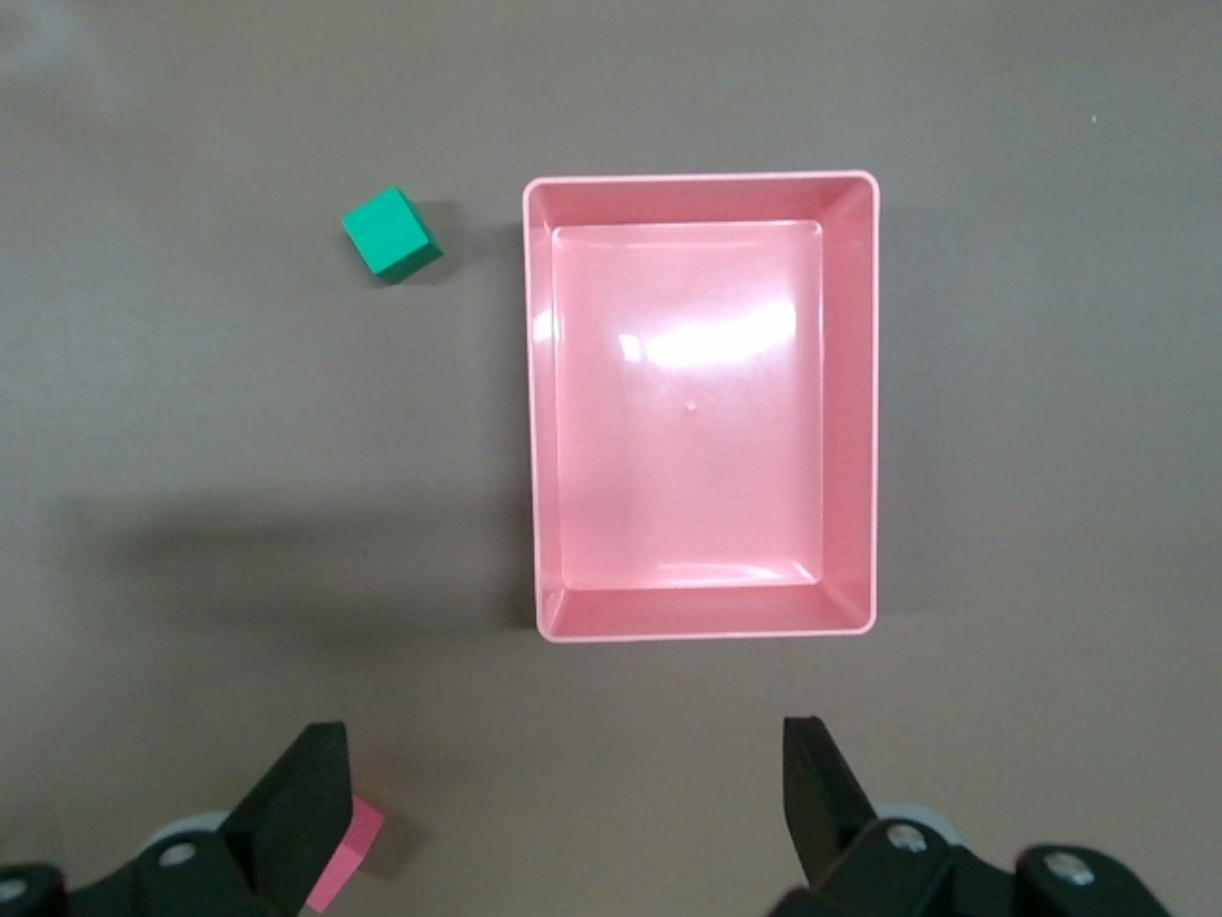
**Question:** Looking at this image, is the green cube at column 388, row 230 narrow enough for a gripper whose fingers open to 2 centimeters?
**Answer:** No

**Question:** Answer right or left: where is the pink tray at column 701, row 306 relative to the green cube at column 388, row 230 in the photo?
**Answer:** Right

